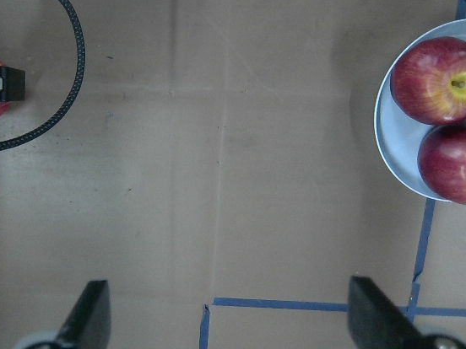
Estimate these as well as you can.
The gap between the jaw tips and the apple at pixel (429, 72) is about 0.28m.
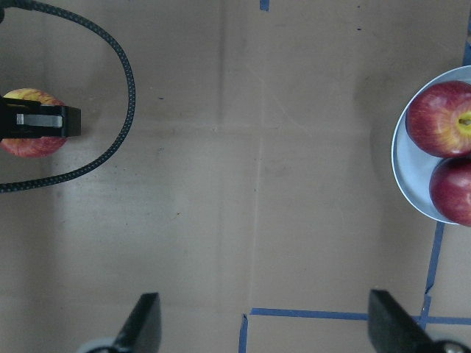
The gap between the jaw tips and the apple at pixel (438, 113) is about 0.28m.
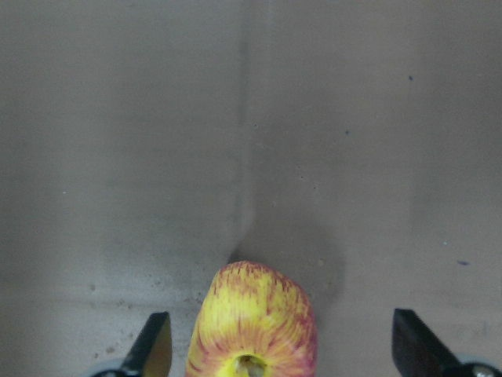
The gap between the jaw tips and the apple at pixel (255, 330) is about 0.05m.
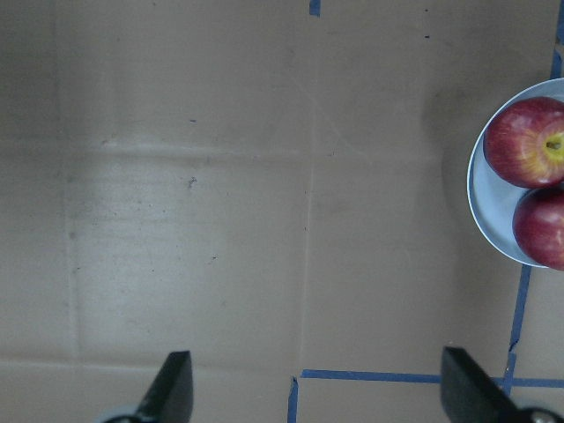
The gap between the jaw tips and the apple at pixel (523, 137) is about 0.28m.
